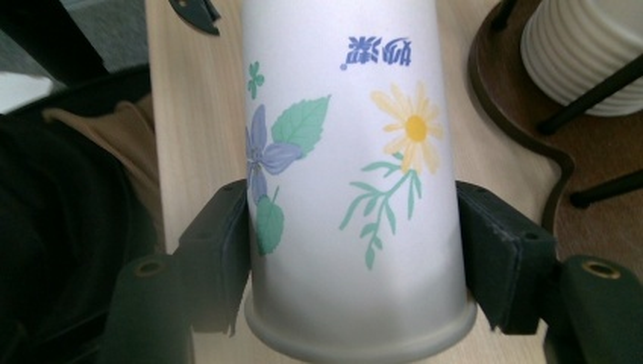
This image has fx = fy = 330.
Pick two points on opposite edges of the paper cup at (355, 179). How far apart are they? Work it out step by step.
Actual size ≈ 4.3 cm
Edge pixels: (249, 181), (454, 179)
Size in pixels = √((454 - 249)² + (181 - 179)²) = 205 px
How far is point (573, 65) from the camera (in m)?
0.144
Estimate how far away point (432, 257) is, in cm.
6.2
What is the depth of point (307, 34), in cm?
6.2
